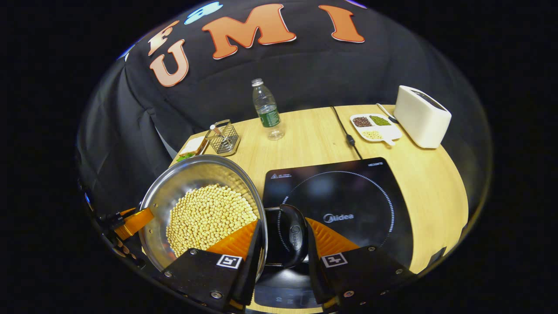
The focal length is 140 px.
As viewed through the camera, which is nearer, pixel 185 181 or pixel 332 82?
pixel 185 181

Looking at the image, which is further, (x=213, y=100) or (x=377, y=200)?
(x=213, y=100)

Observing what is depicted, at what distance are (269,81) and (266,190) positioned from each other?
50.2 cm

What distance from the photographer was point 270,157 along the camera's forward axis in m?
0.386

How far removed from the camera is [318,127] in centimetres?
42.6

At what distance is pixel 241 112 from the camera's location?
0.578 m

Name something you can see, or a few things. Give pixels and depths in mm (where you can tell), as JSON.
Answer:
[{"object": "pot", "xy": [192, 174], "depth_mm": 223}, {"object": "black induction cooktop", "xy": [348, 192], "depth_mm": 199}, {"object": "white toaster", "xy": [422, 115]}, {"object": "black cord", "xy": [348, 137]}, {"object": "water bottle", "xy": [267, 109]}]

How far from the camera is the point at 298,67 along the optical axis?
0.448 meters

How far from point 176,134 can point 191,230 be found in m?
0.577

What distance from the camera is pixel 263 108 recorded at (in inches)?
13.42

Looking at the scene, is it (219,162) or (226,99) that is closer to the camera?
(219,162)

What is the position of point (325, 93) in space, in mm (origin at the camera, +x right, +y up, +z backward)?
(201, 331, -531)

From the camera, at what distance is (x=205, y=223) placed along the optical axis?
0.604 ft

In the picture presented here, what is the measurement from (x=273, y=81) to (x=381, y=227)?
62.6 cm

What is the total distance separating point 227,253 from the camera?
0.239 feet

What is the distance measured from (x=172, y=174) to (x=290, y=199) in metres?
0.228

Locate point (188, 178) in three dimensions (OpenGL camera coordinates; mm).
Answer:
(-175, -40, -225)

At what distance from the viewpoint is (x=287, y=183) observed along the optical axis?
0.796 feet
